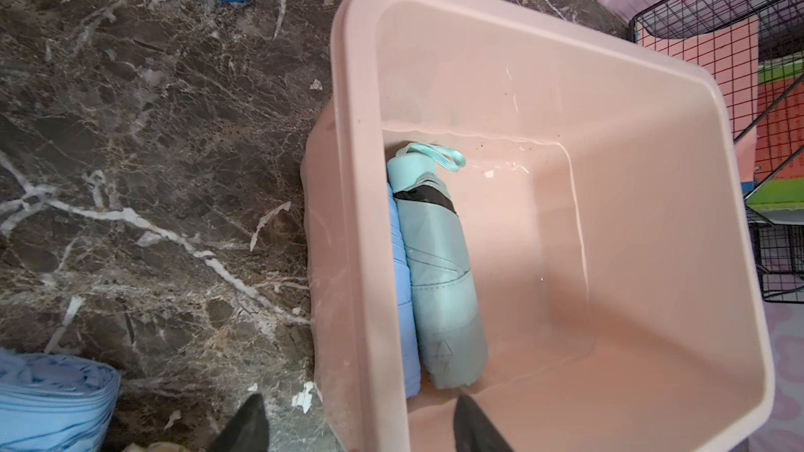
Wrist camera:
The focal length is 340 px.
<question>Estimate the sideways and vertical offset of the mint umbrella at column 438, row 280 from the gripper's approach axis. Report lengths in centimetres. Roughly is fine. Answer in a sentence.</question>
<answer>The sideways and vertical offset from the gripper's axis to the mint umbrella at column 438, row 280 is 5cm right and 5cm down.</answer>
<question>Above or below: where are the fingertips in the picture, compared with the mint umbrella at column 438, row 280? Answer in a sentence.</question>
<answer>The fingertips appear below the mint umbrella at column 438, row 280 in the picture.</answer>
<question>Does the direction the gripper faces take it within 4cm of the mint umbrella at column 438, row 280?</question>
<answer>No</answer>
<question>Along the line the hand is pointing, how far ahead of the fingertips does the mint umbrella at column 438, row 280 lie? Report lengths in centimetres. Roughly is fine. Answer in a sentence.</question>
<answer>The along-axis distance from the fingertips to the mint umbrella at column 438, row 280 works out to 13cm.</answer>
